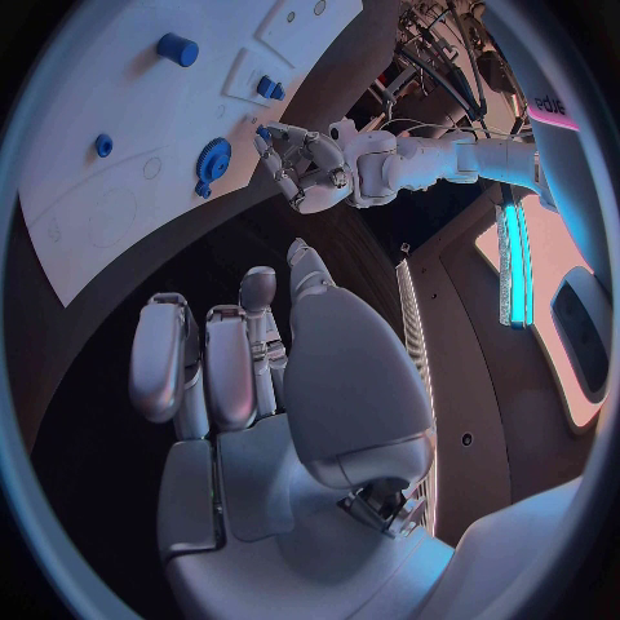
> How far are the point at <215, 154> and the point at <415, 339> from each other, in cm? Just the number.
252.3
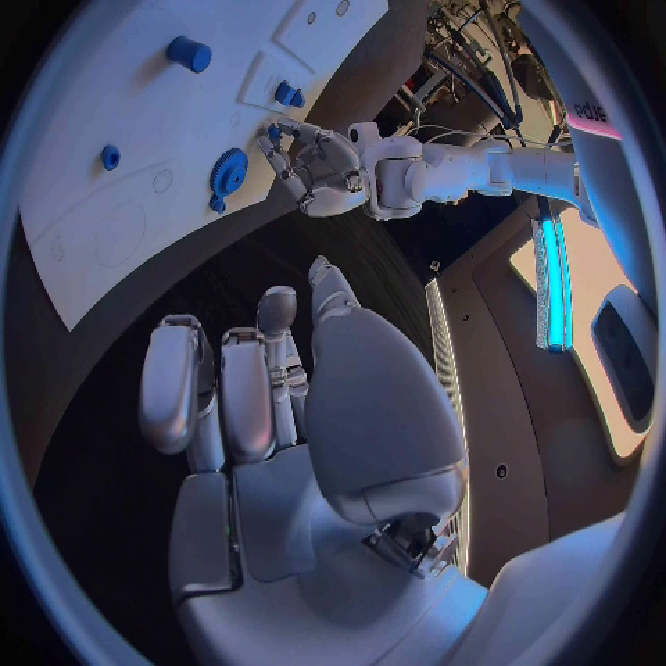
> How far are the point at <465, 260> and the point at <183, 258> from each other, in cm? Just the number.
353.6
